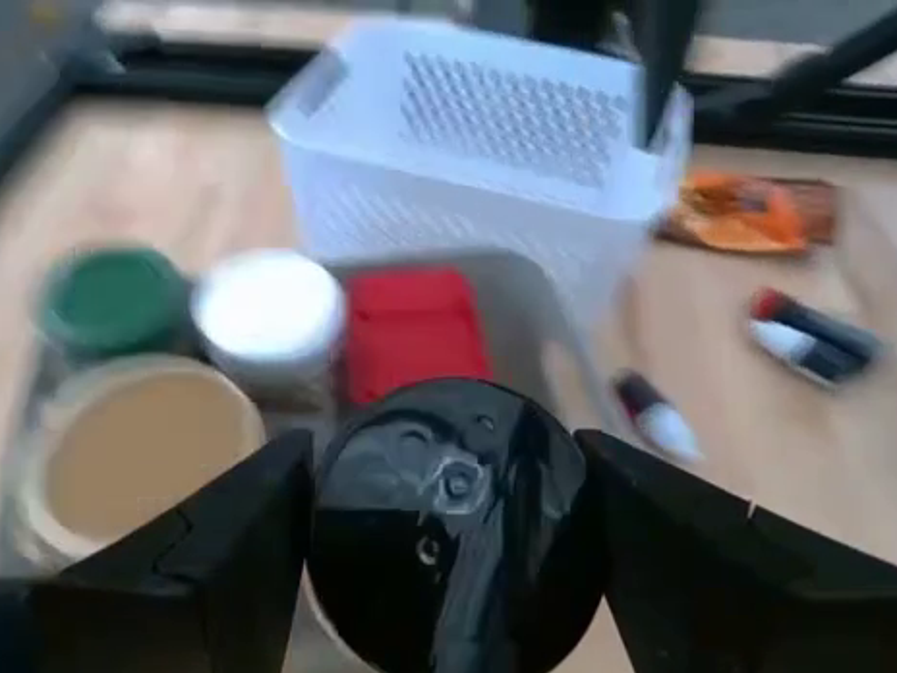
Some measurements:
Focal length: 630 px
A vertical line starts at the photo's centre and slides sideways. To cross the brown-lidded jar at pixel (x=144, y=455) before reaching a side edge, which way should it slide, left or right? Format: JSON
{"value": "left"}
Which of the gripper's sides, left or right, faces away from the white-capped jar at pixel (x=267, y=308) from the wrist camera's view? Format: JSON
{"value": "right"}
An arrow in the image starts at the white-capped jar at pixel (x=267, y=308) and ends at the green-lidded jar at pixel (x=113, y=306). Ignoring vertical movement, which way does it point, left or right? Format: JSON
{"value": "left"}
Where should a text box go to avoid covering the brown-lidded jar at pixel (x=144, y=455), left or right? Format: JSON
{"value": "right"}
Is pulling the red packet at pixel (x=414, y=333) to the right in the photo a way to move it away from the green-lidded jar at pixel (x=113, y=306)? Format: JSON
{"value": "yes"}
